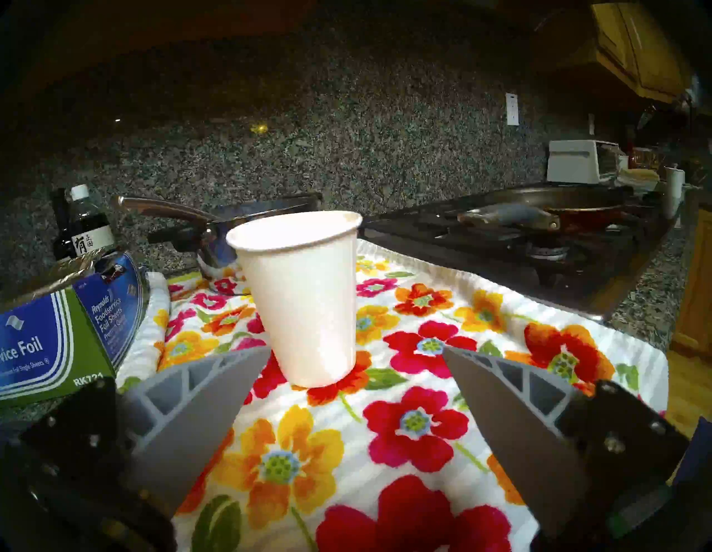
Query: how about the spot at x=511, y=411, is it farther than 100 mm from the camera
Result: No
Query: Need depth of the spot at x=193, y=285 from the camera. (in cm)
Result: 42.0 cm, roughly.
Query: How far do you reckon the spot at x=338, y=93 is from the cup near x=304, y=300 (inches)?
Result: It's about 24.4 in.
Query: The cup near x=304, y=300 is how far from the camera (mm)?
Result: About 148 mm from the camera.
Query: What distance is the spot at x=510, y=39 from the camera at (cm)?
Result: I'd estimate 77.5 cm.
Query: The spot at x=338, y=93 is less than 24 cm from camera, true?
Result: No
